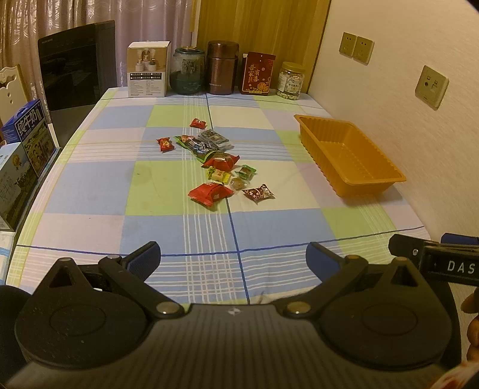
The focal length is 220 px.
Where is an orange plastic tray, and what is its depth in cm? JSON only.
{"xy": [351, 162], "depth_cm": 54.1}
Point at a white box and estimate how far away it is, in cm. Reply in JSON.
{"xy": [147, 58], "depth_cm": 58.5}
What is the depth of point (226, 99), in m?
0.727
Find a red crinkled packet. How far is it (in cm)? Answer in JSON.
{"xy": [207, 193], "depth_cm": 36.6}
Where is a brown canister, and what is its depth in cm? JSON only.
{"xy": [221, 58], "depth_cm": 66.7}
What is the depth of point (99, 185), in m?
0.372
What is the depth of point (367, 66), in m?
0.537
